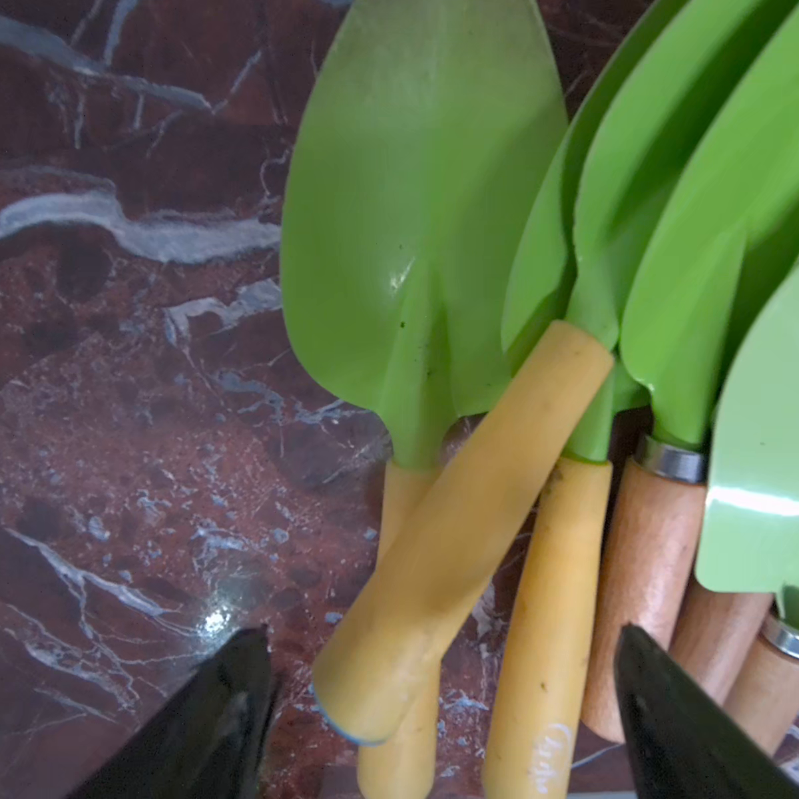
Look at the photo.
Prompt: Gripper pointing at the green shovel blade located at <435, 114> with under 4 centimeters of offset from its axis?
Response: No

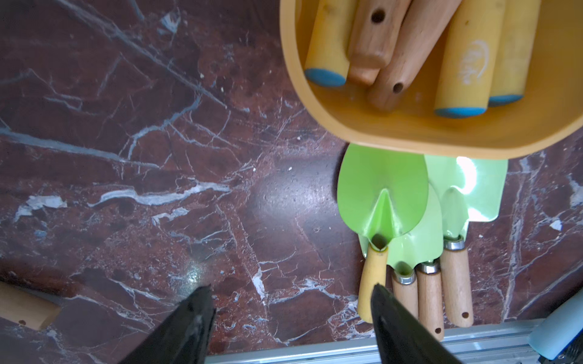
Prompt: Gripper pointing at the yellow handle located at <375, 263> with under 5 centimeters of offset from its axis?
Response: No

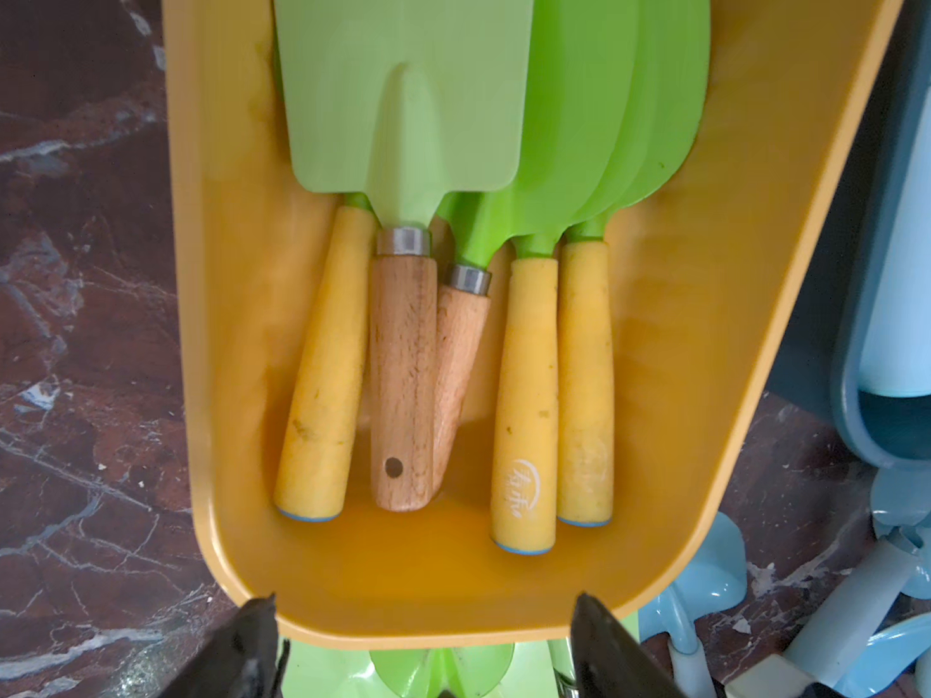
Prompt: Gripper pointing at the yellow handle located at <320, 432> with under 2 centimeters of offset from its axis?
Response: No

